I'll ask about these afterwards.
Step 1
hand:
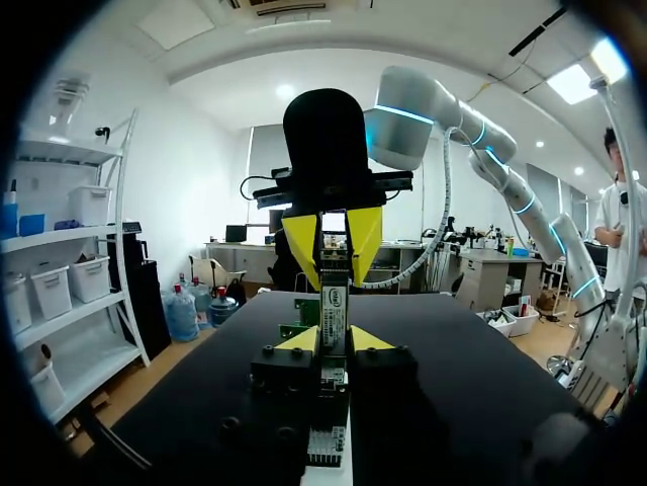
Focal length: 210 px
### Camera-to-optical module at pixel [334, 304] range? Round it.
0.1 m.

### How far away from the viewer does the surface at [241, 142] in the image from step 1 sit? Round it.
3.0 m.

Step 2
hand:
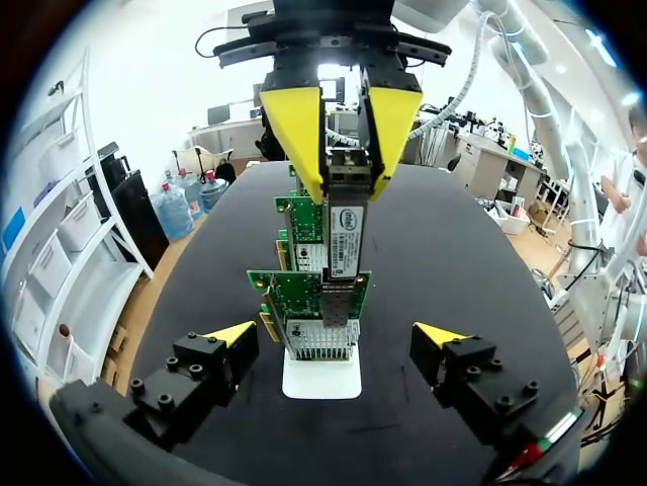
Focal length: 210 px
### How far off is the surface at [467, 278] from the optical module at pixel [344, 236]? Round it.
0.3 m.

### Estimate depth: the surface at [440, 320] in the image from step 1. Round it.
0.5 m.

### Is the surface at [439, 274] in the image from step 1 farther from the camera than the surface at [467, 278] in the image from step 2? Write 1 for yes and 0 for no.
1

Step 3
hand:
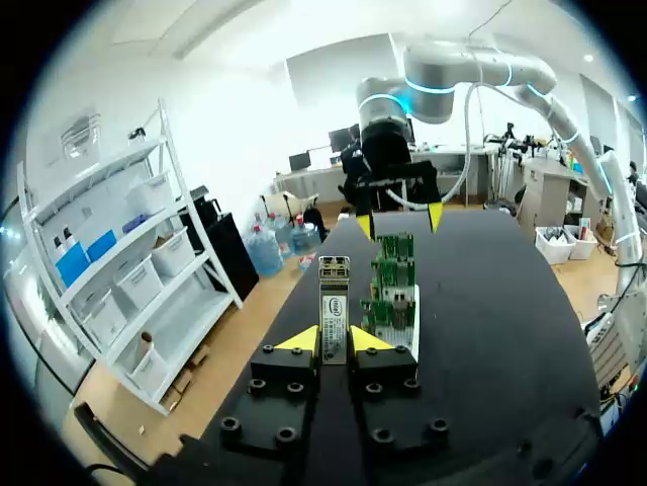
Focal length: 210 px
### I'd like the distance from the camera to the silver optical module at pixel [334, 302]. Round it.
0.1 m.

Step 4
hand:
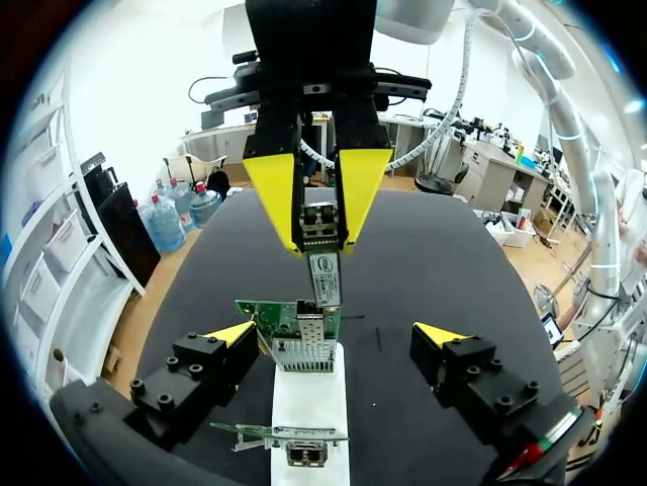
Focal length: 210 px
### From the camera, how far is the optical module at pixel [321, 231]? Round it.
0.1 m.

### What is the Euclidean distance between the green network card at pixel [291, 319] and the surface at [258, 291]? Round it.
0.2 m.

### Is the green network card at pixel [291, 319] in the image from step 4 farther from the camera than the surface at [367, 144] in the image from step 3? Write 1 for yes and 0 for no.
0

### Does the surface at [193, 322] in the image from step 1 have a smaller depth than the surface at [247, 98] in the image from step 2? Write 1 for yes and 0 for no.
1

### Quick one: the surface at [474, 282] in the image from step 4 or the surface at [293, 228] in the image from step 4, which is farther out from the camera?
The surface at [474, 282] in the image from step 4.

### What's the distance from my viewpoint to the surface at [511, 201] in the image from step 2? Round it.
1.7 m.

